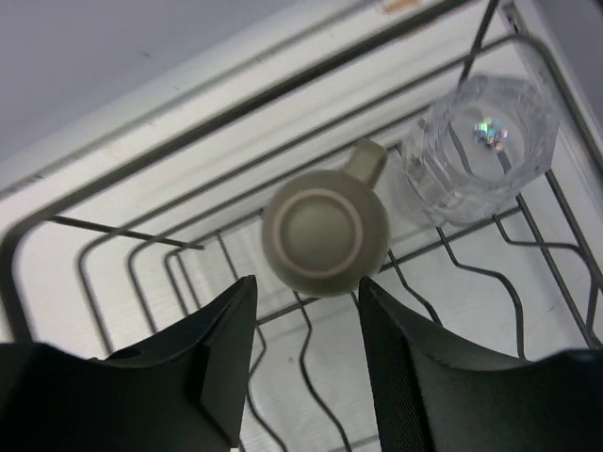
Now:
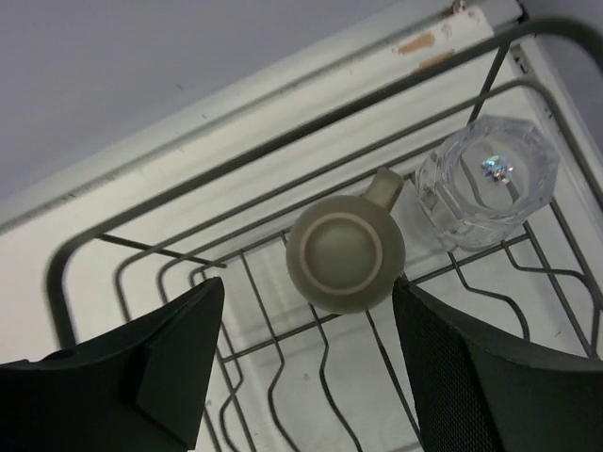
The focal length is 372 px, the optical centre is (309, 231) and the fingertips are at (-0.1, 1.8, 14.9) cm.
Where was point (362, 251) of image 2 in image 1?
[341, 230]
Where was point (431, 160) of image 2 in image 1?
[419, 127]
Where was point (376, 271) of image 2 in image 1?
[356, 252]
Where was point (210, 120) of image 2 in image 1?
[182, 91]
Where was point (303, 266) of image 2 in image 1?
[278, 249]
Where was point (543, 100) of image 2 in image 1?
[539, 57]
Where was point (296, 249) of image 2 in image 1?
[270, 230]
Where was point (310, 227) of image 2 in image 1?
[284, 206]
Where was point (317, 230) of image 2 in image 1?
[293, 209]
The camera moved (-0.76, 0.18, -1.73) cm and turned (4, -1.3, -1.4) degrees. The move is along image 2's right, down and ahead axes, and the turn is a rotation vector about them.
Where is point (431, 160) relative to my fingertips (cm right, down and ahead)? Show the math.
Match in image 1: (419, 127)
Lens distortion: small
Corrected for the turn = (419, 127) rotated by (-4, 1.3, 1.4) degrees = (429, 157)
Shift in y = 157 − 160 = -3 px, too small to triangulate
Depth by eye ≈ 17.8 cm
Right of the camera = (x − centre x) × depth ÷ focal length = (431 − 309) × 17.8 ÷ 372 = 5.8 cm
Down from the camera = (y − centre y) × depth ÷ focal length = (160 − 231) × 17.8 ÷ 372 = -3.4 cm
Offset = (right, down, depth) − fingertips = (5.8, -3.4, 17.8) − (-0.1, 1.8, 14.9) = (5.9, -5.2, 2.9) cm
If I closed now, would that point be between the fingertips? no
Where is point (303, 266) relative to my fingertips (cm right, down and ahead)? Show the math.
Match in image 1: (278, 249)
Lens distortion: small
Corrected for the turn = (278, 249) rotated by (-4, 1.3, 1.4) degrees = (286, 274)
Shift in x = 286 − 303 = -17 px
Pixels from centre = 286 − 309 = -23 px
Depth = (focal length × move right − pixels from centre × move ahead) ÷ shift = (372 × (-0.76) − (-23) × (-1.73)) ÷ (-17) = (-282.72 − 39.79) ÷ (-17) = -322.51 ÷ (-17) = 19.0 cm
Right of the camera = (x − centre x) × depth ÷ focal length = (303 − 309) × 19.0 ÷ 372 = -0.3 cm
Down from the camera = (y − centre y) × depth ÷ focal length = (266 − 231) × 19.0 ÷ 372 = 1.8 cm
Offset = (right, down, depth) − fingertips = (-0.3, 1.8, 19.0) − (-0.1, 1.8, 14.9) = (-0.2, 0.0, 4.1) cm
If I closed now, would that point be between the fingertips? no
